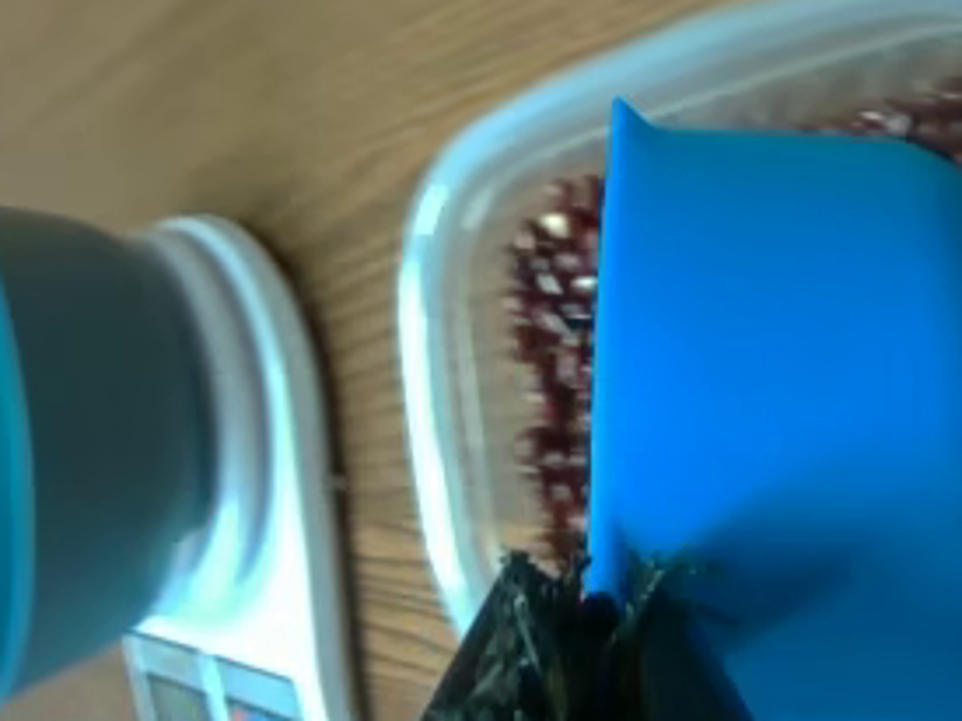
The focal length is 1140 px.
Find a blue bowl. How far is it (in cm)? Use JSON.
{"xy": [47, 379], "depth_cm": 32.1}
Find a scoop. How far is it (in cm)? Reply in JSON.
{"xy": [823, 407], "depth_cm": 11.6}
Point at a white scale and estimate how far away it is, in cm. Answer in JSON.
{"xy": [243, 656], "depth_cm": 39.9}
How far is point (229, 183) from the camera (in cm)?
44.5
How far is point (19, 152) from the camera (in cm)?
62.1
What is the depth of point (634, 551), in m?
0.105
